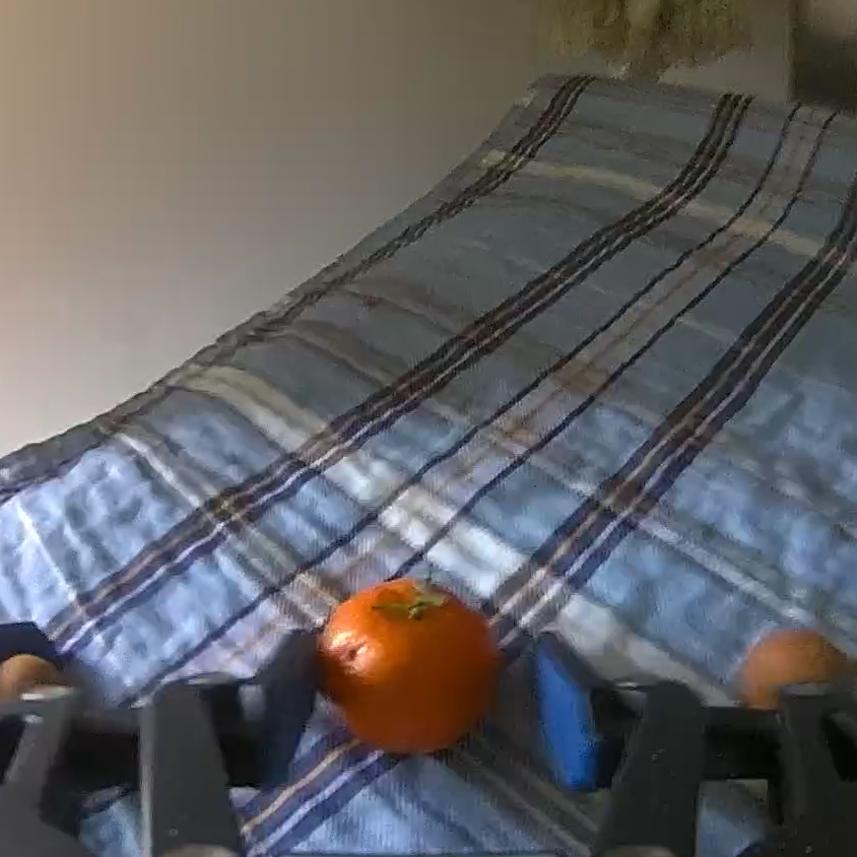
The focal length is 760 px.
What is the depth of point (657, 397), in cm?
23.4
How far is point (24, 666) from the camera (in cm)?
16.3
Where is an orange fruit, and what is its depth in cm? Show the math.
Pixel: (410, 662)
Endpoints: (325, 626), (487, 707)
Apparent span = √((487 - 325)² + (707 - 626)²) = 181 px
Real span ≈ 3.7 cm
Depth = focal length × real span / apparent span = 760 × 3.7 / 181 = 15.5 cm
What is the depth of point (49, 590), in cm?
20.4
